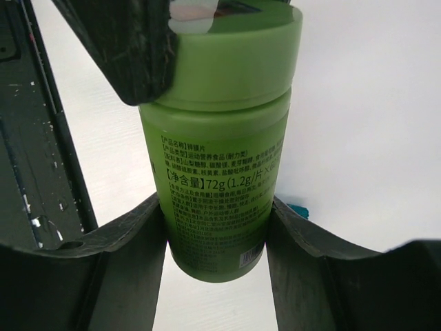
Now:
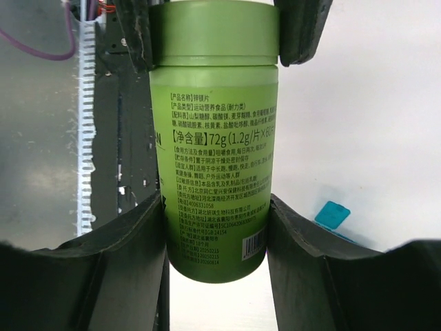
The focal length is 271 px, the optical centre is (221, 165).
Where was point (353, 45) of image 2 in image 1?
hidden
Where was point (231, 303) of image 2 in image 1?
[188, 298]
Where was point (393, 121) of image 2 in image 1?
[293, 83]
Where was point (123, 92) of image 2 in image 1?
[2, 111]
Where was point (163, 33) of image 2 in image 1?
moved
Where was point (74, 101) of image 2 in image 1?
out of view
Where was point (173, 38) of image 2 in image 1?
moved
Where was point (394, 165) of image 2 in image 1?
[303, 124]
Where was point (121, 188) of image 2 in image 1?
[35, 220]
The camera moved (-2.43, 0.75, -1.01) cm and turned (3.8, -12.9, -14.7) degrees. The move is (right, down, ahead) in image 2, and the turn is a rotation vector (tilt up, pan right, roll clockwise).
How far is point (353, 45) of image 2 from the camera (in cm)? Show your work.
Same point in image 1: hidden, so can't triangulate
Estimated depth ≈ 35.0 cm
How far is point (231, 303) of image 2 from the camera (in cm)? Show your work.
Same point in image 1: (188, 298)
Lens distortion: small
With the camera's turn undone = (188, 298) rotated by (-3.8, 12.9, 14.7) degrees = (213, 313)
Disparity in x = 213 - 231 = -18 px
Pixels from centre = 213 - 221 = -8 px
Depth = (focal length · move right - pixels from centre · move ahead) / disparity = (271 · (-2.43) - (-8) · (-1.01)) / (-18) = (-658.53 - 8.08) / (-18) = -666.61 / (-18) = 37.0 cm
